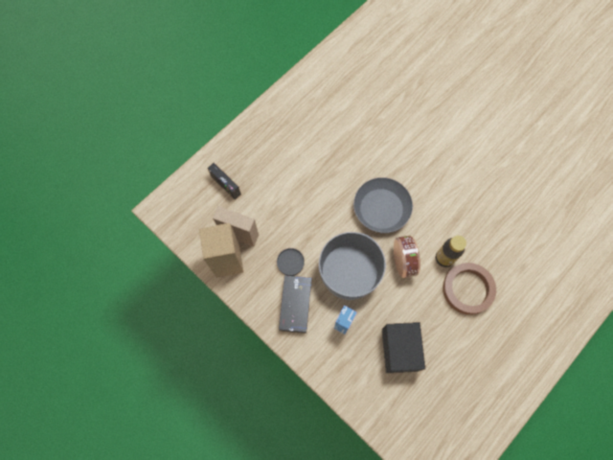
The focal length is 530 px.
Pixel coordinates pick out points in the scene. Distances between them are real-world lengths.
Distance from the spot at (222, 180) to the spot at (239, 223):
0.140 m
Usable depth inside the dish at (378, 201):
0.027 m
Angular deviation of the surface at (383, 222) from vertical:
89 deg
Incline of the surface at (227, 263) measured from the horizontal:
90 deg
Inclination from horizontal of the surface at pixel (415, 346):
0 deg
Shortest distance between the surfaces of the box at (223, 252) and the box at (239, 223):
0.010 m
